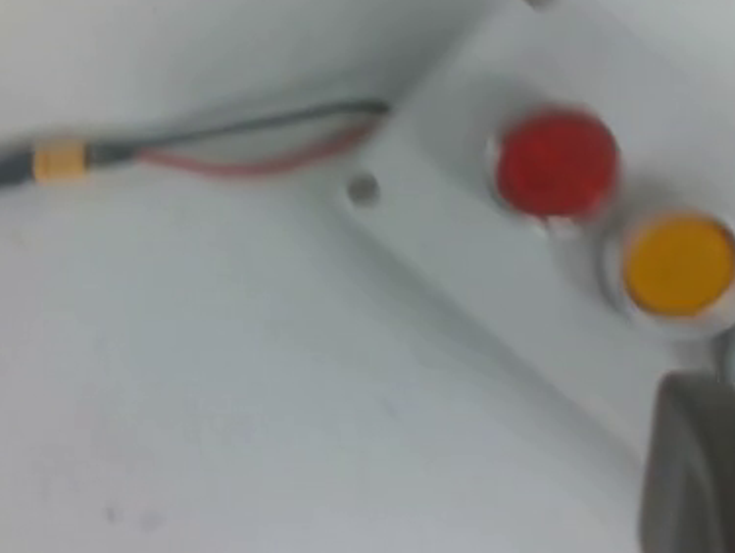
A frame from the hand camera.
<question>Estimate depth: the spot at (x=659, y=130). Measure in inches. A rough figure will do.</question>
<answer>10 inches or so.</answer>
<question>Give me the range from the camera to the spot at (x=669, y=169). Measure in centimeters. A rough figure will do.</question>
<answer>The camera is 27 centimeters from the spot at (x=669, y=169).</answer>
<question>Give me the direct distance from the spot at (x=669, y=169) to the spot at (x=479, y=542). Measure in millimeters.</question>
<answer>About 126 millimeters apart.</answer>
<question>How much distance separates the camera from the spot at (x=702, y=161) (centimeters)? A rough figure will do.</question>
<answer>Around 27 centimeters.</answer>
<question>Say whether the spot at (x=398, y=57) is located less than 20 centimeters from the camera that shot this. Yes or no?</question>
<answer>no</answer>
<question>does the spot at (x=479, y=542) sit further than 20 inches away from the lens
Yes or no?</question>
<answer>no</answer>
